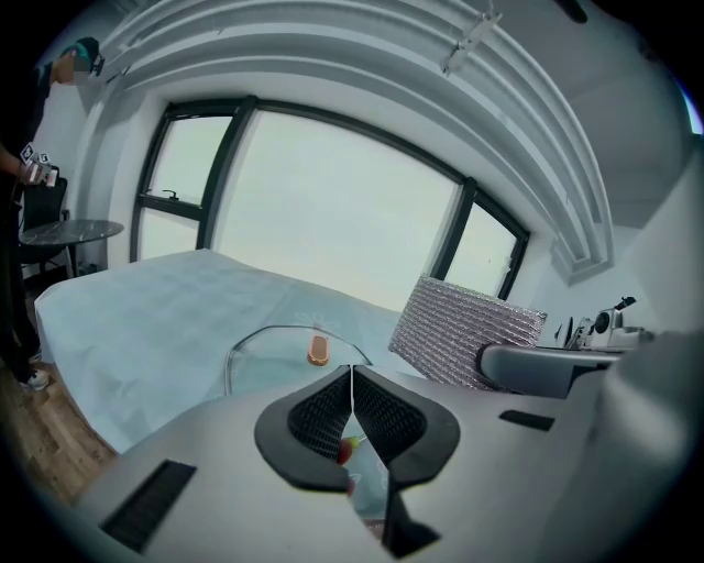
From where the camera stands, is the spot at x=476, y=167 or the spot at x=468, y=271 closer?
spot at x=476, y=167
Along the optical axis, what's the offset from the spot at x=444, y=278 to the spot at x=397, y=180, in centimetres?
-18.5
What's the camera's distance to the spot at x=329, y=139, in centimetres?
91.0
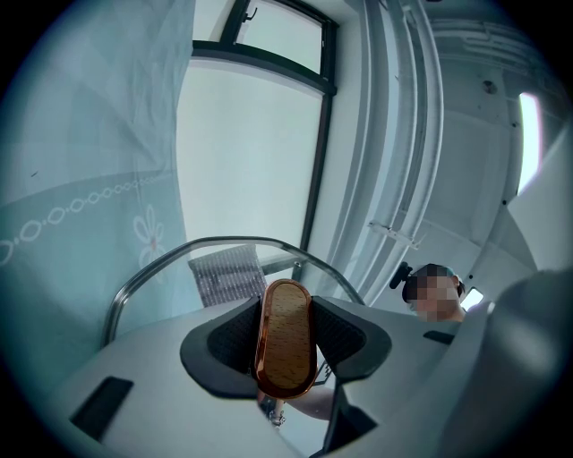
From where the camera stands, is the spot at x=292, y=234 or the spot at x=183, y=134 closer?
spot at x=183, y=134
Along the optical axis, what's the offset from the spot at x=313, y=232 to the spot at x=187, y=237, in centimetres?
-51.7
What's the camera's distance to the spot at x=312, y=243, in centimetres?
140.3
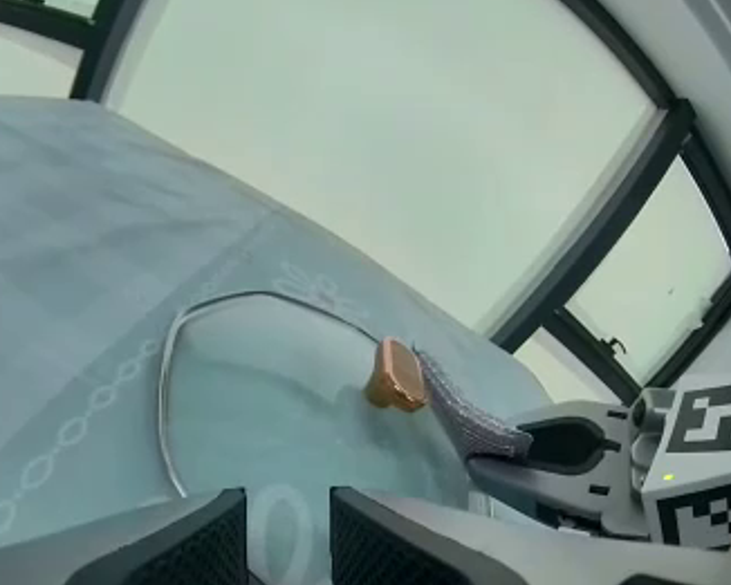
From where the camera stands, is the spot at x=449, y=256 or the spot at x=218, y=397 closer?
spot at x=218, y=397
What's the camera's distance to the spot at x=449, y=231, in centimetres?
114.9
